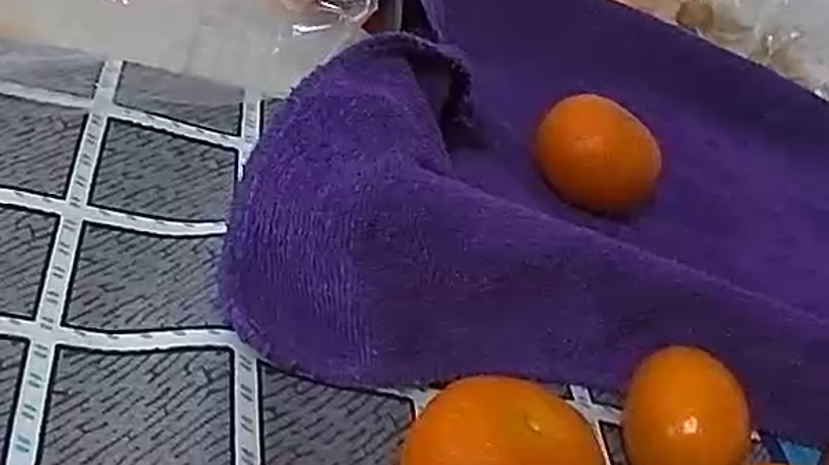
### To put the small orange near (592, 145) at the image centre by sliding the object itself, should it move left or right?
Left

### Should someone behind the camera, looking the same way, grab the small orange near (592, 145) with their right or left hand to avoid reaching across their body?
Right

